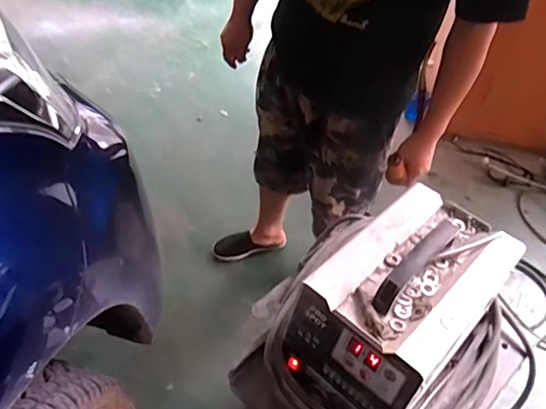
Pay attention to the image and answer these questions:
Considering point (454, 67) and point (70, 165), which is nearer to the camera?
point (70, 165)

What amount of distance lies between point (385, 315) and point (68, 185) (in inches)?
20.26

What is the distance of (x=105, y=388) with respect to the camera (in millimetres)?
969

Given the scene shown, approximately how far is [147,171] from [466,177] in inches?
51.25

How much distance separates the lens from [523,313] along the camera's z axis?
5.588ft

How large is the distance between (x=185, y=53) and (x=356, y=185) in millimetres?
1742

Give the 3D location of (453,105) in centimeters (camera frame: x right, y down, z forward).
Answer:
(36.6, -20.1, 103.4)

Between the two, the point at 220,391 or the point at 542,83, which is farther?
the point at 542,83

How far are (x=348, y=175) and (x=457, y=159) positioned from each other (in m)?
1.119

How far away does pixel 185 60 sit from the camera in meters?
2.672

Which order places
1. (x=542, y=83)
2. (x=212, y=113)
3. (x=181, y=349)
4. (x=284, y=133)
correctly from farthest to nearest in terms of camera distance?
(x=212, y=113) > (x=542, y=83) > (x=181, y=349) > (x=284, y=133)

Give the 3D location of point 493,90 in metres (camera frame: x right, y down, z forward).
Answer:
(0.868, -0.449, 2.003)

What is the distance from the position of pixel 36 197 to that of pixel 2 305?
0.168 metres

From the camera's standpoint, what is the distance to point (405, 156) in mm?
1097

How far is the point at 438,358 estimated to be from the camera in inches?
26.33

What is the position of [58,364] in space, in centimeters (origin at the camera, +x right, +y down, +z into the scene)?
(-40.4, 30.2, 97.3)

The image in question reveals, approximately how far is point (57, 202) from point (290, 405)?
47.6 centimetres

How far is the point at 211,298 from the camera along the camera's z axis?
1.833 m

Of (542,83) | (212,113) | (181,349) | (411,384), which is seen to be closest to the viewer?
(411,384)

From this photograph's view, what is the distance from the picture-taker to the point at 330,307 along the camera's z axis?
71.2cm

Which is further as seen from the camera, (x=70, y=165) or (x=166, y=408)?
(x=166, y=408)

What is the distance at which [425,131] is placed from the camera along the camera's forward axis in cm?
107.4

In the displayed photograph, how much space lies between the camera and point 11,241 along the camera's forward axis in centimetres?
78.6
